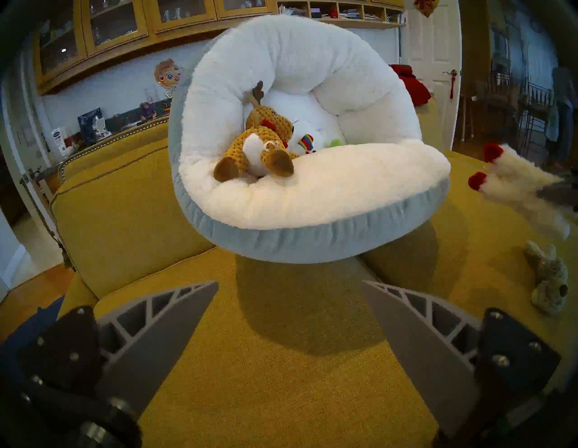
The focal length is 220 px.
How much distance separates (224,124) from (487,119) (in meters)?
3.851

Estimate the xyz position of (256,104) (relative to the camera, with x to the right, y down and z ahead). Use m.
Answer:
(-0.048, -0.179, 0.316)

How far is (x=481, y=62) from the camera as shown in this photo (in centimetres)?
215.6

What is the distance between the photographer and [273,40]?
0.301 metres

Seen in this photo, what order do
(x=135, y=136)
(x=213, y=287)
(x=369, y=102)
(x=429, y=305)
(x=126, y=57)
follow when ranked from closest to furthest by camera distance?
1. (x=429, y=305)
2. (x=213, y=287)
3. (x=369, y=102)
4. (x=135, y=136)
5. (x=126, y=57)

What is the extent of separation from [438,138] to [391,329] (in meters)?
0.885

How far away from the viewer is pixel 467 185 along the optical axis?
0.517 m

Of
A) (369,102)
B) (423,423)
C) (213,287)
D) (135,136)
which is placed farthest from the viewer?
(135,136)

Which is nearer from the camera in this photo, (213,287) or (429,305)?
(429,305)

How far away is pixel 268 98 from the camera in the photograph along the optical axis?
42.4cm

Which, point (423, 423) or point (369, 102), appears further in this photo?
point (369, 102)

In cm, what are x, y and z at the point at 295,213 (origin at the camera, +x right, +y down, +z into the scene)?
(0.7, -1.1, 21.6)

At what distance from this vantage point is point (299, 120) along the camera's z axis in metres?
0.473

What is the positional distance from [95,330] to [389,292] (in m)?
0.106

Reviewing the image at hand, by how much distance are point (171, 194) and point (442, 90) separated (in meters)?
2.686

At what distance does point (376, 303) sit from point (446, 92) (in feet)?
9.050

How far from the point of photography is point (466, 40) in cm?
196.8

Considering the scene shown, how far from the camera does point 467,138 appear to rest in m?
2.671

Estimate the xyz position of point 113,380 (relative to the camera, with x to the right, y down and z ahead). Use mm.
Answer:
(-48, 42, 47)

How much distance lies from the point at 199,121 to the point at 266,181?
12.3 cm

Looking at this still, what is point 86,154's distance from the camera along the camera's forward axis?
22.15 inches

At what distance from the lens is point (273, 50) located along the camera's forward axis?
1.021ft

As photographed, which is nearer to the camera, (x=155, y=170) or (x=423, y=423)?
(x=423, y=423)
